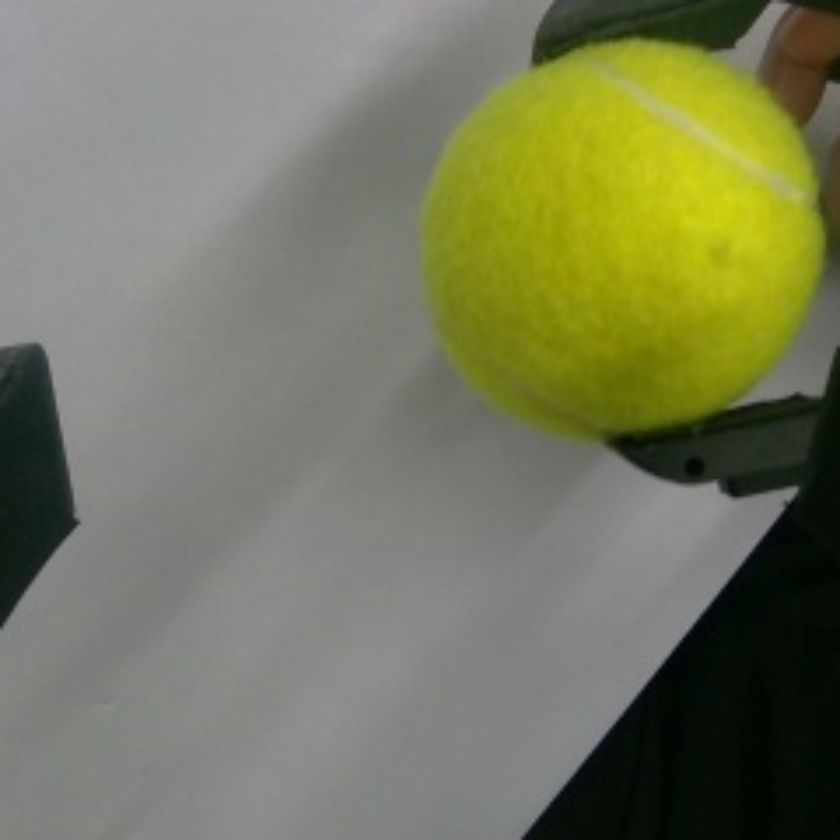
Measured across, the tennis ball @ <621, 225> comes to 5.8 cm.
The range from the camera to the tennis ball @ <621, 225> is 10.4 cm.
